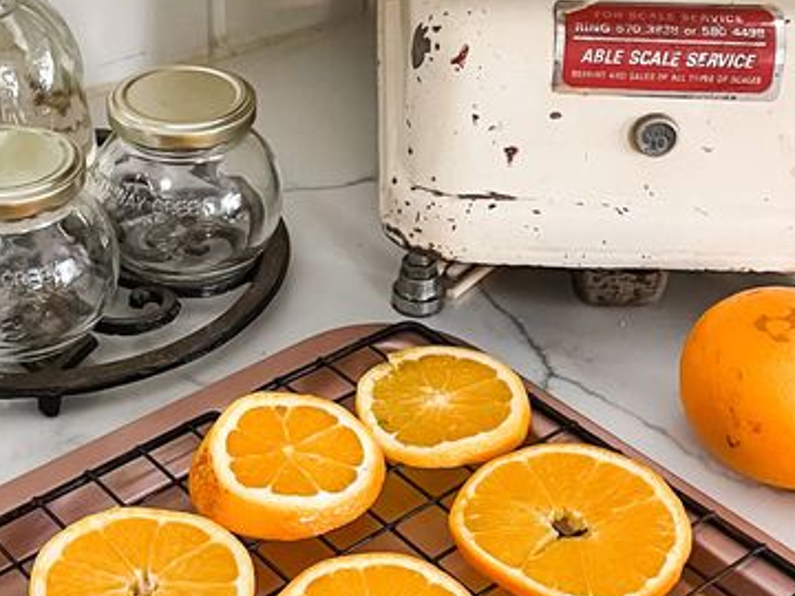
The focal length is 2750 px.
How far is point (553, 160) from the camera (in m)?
0.940
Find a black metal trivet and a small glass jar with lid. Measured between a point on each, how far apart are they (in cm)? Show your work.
Black metal trivet: pixel (98, 363), depth ≈ 97.1 cm
Small glass jar with lid: pixel (9, 246), depth ≈ 95.6 cm
Difference in the image plane ≈ 5.1 cm
Depth difference = 97.1 - 95.6 = 1.5 cm
Total distance = √(difference in the image plane² + depth difference²) = √(5.1² + 1.5²) = 5.3 cm
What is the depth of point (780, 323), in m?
0.914
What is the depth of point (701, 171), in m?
0.937
